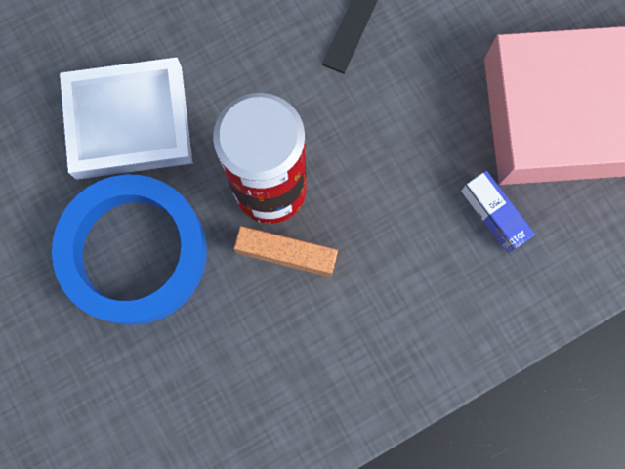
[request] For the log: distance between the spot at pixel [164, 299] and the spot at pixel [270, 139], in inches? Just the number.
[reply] 6
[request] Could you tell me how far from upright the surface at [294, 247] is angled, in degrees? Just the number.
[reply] 90
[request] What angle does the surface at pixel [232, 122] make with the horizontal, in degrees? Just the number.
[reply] 0
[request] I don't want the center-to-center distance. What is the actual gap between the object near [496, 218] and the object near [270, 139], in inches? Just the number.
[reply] 5
